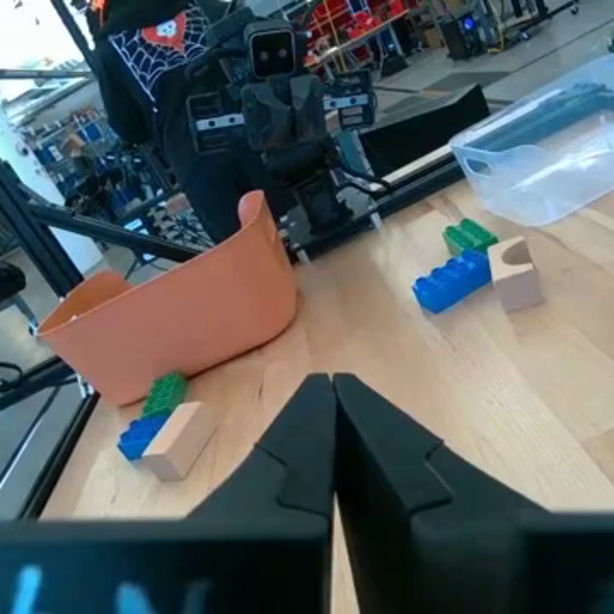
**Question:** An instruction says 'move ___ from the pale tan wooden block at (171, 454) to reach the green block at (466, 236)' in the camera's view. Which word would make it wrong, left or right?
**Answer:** left

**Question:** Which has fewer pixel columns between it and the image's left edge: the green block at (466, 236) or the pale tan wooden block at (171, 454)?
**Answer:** the pale tan wooden block

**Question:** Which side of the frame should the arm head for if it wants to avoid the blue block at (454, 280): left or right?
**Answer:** left

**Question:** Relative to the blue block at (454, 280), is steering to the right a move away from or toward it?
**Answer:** toward

